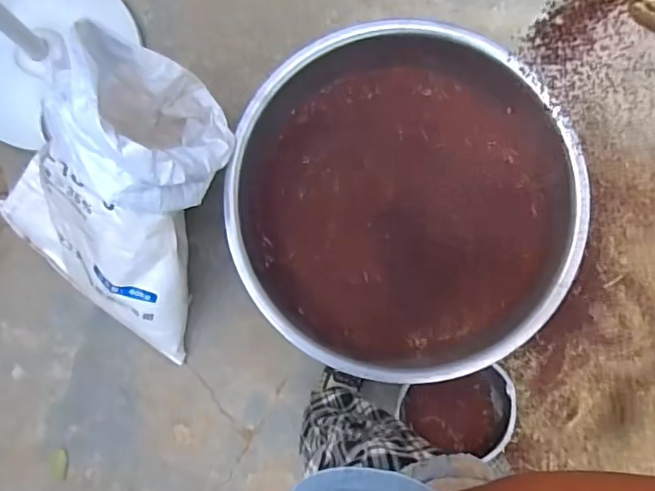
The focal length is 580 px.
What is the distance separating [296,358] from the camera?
1.352 meters

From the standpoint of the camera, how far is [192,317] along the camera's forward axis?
1.330m

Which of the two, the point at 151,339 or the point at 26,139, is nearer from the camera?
the point at 151,339

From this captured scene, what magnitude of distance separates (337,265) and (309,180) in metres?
0.194

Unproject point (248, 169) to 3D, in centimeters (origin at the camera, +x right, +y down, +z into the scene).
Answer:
(-17.4, -16.7, 126.5)

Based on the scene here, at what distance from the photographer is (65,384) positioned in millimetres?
1345

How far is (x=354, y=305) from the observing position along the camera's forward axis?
1238mm

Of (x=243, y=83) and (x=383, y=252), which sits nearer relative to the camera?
(x=383, y=252)

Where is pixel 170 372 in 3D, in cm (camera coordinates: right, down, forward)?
(-36.4, 29.4, 132.3)

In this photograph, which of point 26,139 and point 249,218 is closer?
point 249,218

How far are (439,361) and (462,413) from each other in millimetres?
151

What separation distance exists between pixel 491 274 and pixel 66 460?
1061 mm

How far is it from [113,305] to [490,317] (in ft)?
2.595

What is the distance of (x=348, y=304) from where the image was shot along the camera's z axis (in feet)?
4.063

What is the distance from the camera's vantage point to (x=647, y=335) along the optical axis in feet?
4.298

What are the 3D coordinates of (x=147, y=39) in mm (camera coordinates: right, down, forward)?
(-428, -488, 1370)

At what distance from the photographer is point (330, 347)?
121.2 centimetres

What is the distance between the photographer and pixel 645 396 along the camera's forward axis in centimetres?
129.9

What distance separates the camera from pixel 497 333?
121.1 cm

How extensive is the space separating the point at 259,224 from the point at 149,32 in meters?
0.557

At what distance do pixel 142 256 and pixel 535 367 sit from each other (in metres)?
0.886
